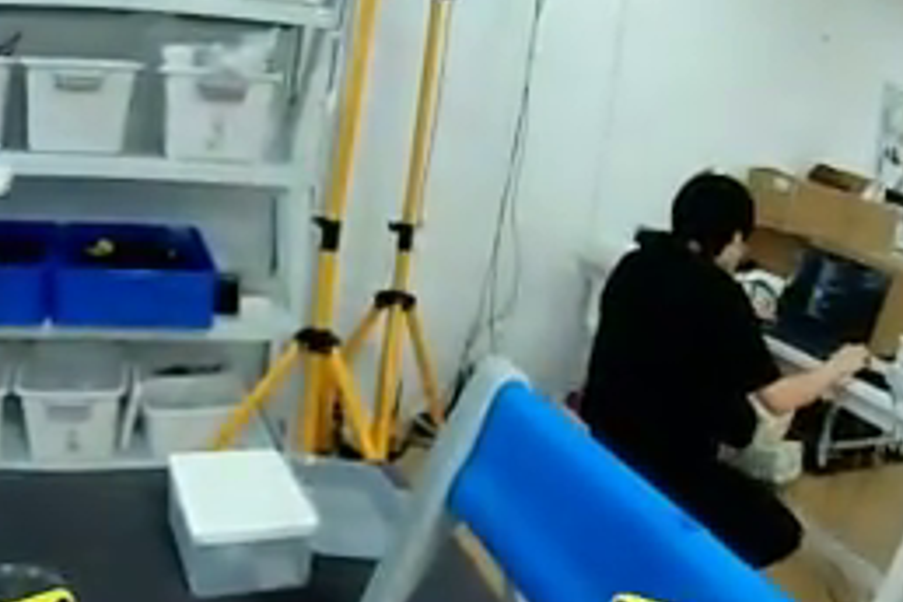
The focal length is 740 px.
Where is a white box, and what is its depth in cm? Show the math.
Position in the image: (243, 523)
Edges: (173, 525), (316, 525)
Apparent size = 316 - 173 = 143 px
Real size: about 11.4 cm
Depth = focal length * real size / apparent size = 740 * 11.4 / 143 = 59.0 cm
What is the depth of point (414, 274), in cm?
260.6
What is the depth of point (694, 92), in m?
2.737
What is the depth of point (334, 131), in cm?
176.4
